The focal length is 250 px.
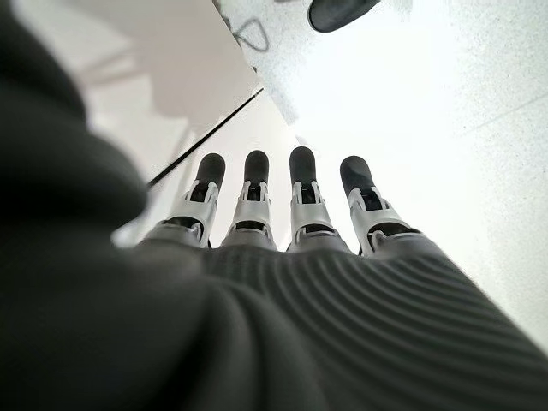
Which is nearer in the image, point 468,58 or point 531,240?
point 468,58

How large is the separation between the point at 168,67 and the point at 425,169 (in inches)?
17.99

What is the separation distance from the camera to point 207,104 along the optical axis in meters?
0.230

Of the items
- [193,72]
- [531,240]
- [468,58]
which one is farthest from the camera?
[531,240]

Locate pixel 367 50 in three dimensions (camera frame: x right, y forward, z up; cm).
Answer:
(17.1, 37.8, 23.1)

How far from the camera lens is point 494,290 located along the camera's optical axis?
1.862 feet

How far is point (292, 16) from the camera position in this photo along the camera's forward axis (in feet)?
1.196

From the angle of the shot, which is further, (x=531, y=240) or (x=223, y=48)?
(x=531, y=240)

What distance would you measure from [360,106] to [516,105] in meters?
0.231

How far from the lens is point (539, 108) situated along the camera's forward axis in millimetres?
376

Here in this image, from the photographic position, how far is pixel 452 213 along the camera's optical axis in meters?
0.493

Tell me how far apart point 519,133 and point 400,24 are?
0.263 m

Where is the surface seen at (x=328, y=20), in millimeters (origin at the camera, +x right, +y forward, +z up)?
(105, 351, 256)

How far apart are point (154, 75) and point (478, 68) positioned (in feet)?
1.488

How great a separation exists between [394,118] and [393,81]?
0.186 feet

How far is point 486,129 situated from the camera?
0.408 meters

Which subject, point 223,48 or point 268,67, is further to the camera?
point 268,67

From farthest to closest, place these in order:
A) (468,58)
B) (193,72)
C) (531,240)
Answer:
(531,240), (468,58), (193,72)

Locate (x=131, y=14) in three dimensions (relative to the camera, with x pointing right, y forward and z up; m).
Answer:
(-0.086, 0.181, 0.137)

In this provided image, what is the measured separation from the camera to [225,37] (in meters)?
0.300

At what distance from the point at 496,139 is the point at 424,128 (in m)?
0.117

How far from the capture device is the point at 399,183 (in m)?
0.477

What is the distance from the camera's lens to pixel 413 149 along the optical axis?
1.447 ft
